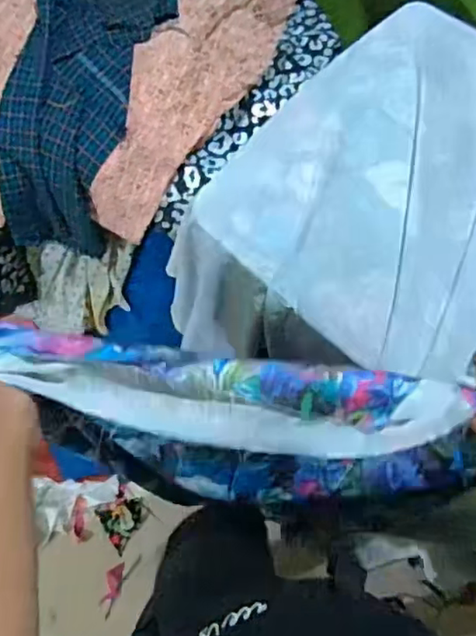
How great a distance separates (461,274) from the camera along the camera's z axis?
2.155 ft

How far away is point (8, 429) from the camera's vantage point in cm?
46.1

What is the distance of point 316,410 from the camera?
0.55m

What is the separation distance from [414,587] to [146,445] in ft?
2.61

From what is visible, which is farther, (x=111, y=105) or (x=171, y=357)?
(x=111, y=105)

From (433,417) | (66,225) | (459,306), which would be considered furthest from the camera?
(66,225)

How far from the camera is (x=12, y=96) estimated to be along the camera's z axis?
85.5 cm

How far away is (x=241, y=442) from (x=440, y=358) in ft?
0.74

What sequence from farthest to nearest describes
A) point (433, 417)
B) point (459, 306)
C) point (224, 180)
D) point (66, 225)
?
point (66, 225) → point (224, 180) → point (459, 306) → point (433, 417)

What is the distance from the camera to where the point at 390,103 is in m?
0.75

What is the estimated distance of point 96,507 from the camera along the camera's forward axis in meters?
1.27

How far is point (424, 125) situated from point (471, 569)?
2.939 ft

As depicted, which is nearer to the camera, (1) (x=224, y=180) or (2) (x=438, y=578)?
(1) (x=224, y=180)

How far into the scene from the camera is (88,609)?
47.71 inches

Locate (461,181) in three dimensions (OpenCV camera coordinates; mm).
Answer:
(264, -161, 702)

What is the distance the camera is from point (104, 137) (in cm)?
83.4

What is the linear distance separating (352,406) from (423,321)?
0.476 feet

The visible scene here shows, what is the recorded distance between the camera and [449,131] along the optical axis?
2.394ft

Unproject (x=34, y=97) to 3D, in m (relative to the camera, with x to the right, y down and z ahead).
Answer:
(-0.287, -0.311, 0.845)

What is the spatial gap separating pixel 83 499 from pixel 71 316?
405 millimetres

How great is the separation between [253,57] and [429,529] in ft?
3.11

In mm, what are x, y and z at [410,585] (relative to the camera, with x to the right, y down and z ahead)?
(343, 530, 1198)

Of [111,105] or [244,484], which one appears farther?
[111,105]
